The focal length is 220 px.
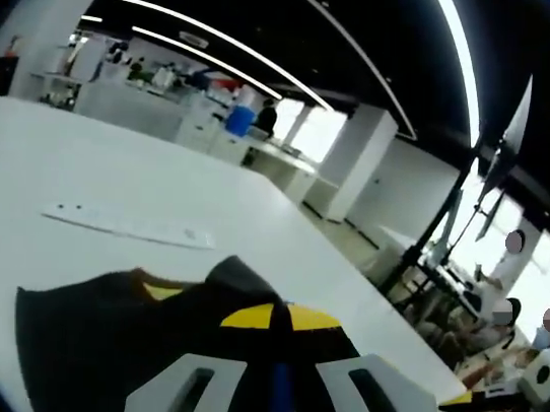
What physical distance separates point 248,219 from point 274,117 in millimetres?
3884

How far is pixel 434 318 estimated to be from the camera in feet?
4.143

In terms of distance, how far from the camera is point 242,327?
0.084 metres

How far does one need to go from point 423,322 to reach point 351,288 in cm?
147.4

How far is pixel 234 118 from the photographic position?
227.5cm

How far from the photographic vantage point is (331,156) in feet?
13.900

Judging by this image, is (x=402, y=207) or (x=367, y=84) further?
(x=402, y=207)

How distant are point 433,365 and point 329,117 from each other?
5.504m

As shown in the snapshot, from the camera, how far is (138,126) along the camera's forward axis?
2.498 feet

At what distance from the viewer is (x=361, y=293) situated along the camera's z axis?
459mm

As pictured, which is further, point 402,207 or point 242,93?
point 242,93

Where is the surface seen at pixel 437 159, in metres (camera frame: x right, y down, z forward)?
(3.354, -1.004, 3.456)

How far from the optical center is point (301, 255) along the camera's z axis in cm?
49.0

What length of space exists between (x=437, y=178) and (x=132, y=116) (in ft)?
15.480

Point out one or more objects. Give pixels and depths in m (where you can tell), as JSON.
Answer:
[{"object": "white strip", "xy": [128, 223], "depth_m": 0.274}, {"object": "dark sleeve cloth", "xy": [128, 330]}]

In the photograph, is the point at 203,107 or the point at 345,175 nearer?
the point at 203,107

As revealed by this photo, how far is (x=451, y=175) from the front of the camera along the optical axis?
126.37 inches

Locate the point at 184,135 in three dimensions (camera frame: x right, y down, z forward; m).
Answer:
(-0.885, -0.694, 1.896)
